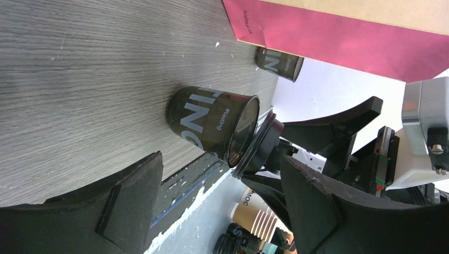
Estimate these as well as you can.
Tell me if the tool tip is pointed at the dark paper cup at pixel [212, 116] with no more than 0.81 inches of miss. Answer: No
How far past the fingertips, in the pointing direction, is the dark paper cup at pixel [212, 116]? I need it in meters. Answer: 0.08 meters
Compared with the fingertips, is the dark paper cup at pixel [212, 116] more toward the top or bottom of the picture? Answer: Top
